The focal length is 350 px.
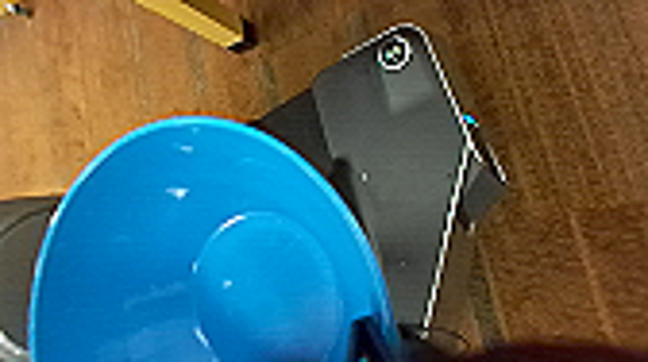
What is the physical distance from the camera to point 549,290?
710mm

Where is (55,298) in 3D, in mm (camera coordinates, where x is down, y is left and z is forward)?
(56, 126, 164)

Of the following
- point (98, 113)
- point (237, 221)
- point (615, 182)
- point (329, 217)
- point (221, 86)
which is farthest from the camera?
point (98, 113)

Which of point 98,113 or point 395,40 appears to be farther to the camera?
point 98,113

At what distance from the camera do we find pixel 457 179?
50.5 centimetres

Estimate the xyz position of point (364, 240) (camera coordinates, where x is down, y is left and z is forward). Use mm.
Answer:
(23, -16, 136)

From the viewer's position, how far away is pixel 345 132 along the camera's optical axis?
2.027 feet

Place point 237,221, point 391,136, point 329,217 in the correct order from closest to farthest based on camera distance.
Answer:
point 329,217 → point 237,221 → point 391,136

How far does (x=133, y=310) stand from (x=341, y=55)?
2.859 feet

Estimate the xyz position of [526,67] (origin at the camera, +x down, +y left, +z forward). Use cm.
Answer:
(-23.9, -42.4, 72.6)

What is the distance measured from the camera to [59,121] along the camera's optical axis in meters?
1.729

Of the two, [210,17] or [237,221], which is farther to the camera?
[210,17]

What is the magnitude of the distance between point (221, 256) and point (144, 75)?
142.4cm

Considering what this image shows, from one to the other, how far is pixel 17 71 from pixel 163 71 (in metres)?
1.341

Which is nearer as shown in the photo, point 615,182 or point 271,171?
point 271,171

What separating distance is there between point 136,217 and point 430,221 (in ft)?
1.401

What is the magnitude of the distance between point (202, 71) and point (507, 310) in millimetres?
1146

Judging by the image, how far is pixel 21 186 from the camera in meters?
1.951

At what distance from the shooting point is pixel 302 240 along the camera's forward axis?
0.610ft

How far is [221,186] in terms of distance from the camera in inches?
7.27

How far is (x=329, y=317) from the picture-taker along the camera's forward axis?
17.7 centimetres

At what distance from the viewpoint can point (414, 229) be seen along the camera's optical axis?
1.744ft

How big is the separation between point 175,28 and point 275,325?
1374 mm
